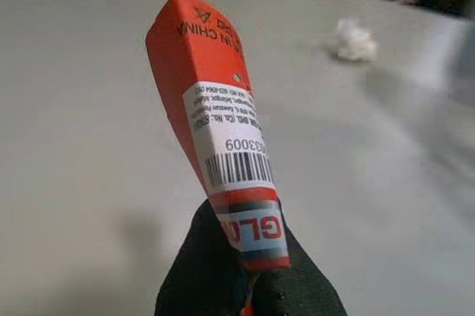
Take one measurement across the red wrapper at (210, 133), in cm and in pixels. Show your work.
Physical size: about 1.6 cm
Edge pixels: (178, 142), (258, 122)
Size in pixels = sqrt((258 - 178)^2 + (142 - 122)^2) = 82 px
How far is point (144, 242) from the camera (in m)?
0.206
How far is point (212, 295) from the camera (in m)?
0.061
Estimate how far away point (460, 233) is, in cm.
25.1
